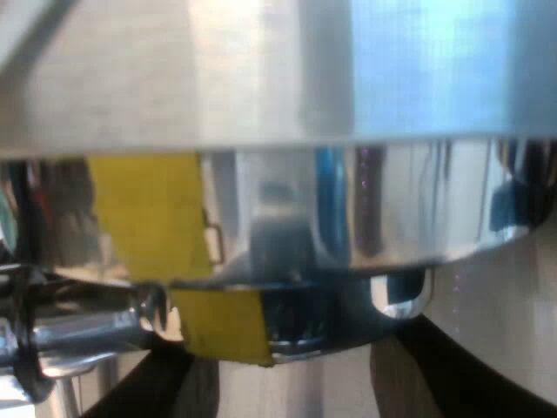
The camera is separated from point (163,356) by 0.094 m.
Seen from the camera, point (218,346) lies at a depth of 0.088 m.
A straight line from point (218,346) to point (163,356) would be 0.012 m long.
